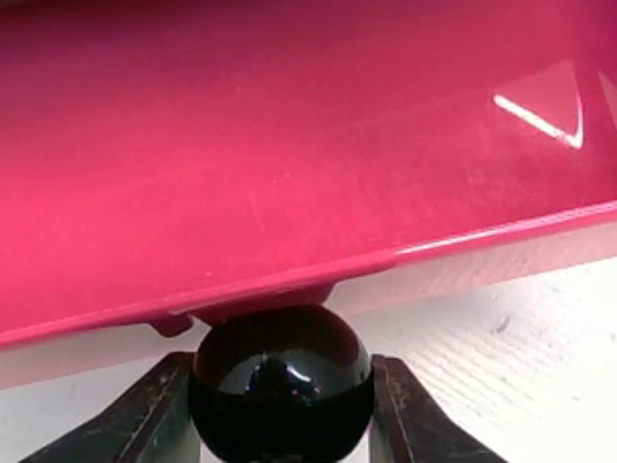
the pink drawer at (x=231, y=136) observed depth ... 15.9 cm
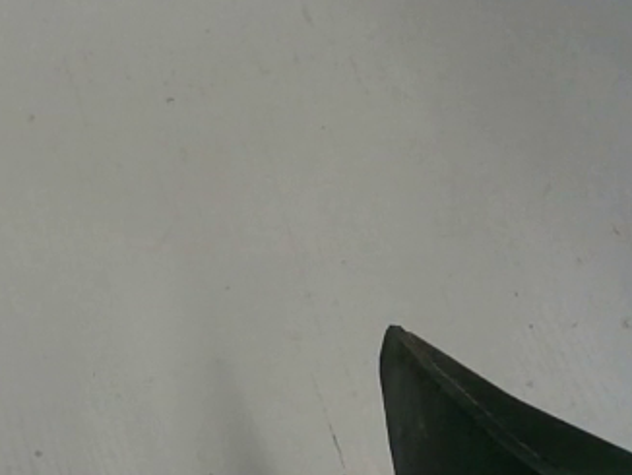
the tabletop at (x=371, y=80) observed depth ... 35.9 cm
